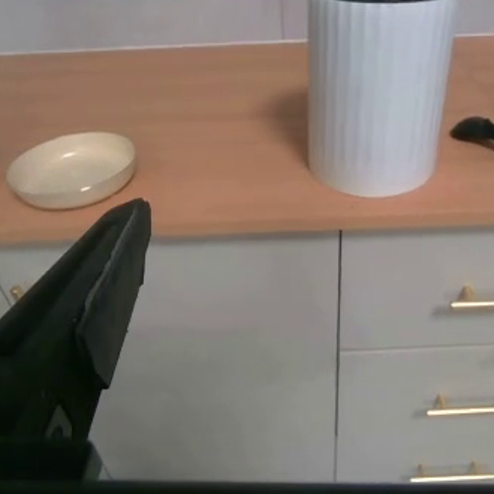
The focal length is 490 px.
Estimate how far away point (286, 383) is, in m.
0.59
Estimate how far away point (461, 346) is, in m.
0.55
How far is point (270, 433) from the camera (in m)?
0.66
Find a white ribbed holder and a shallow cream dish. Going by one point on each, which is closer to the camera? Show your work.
White ribbed holder: at (380, 44), depth ≈ 35.9 cm
Shallow cream dish: at (71, 171), depth ≈ 49.4 cm
Depths: 35.9 < 49.4
Closer to the camera: white ribbed holder
